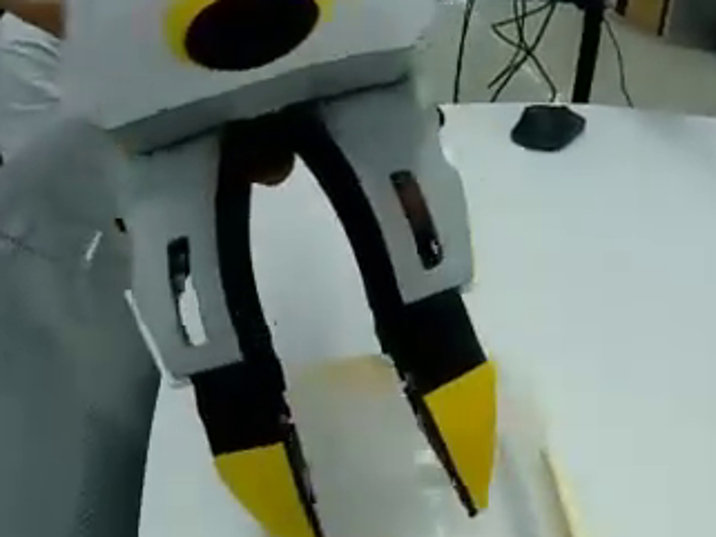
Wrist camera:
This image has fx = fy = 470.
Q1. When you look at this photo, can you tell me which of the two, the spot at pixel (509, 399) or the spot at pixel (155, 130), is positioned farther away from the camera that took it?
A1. spot at pixel (509, 399)

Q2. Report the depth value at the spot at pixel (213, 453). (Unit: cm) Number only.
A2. 11.6

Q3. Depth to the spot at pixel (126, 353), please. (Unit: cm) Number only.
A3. 31.3

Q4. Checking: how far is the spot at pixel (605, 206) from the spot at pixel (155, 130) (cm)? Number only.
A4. 39.0

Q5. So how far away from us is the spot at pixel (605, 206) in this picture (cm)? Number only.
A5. 38.2

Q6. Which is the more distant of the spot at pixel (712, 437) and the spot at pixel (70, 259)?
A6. spot at pixel (70, 259)

